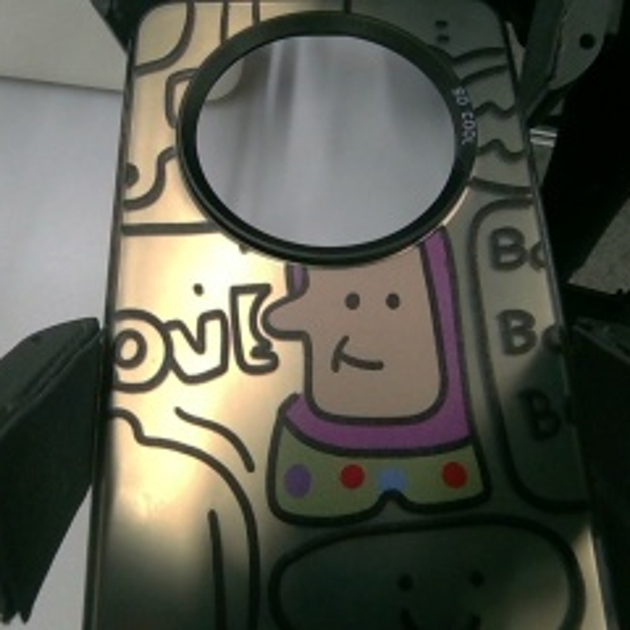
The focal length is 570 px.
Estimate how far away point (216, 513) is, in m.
0.08
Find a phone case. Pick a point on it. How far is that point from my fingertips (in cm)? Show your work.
Where the fingertips would meet: pixel (321, 353), depth ~ 11.4 cm
Phone case: pixel (339, 486), depth ~ 7.9 cm
Forward = object depth - fingertip depth = 7.9 - 11.4 = -3.5 cm
Right of the fingertips ~ 0.0 cm
Down from the fingertips ~ 1.6 cm
Total distance = sqrt(forward**2 + right**2 + down**2) = sqrt((-3.5)**2 + 0.0**2 + 1.6**2) = 3.8 cm
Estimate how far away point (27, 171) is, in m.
0.25
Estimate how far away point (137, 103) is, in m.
0.10
